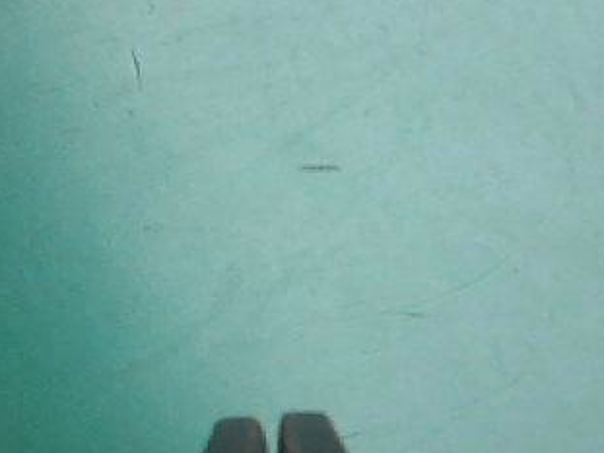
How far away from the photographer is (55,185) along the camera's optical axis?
0.224 m

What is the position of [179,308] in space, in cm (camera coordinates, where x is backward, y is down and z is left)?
(-21.9, 1.9, 2.8)

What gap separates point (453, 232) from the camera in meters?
0.228

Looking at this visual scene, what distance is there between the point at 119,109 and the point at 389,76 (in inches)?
2.62

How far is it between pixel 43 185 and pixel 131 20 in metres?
0.047

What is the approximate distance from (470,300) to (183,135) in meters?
0.078

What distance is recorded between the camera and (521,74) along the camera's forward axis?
24.1cm

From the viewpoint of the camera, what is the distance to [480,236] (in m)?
0.229

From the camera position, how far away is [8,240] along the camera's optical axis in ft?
0.721

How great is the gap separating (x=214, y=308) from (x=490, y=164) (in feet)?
0.246

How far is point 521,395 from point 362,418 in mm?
36

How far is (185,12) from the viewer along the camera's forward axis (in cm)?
23.8

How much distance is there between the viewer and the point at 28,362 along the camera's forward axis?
213 millimetres

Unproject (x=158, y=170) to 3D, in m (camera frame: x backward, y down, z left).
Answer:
(-0.226, -0.013, 0.034)

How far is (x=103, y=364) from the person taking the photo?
0.214 m

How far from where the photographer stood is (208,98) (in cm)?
23.2

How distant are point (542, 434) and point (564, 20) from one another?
10.3 cm

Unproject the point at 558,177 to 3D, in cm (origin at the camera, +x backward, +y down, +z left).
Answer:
(-23.4, -1.2, -6.1)
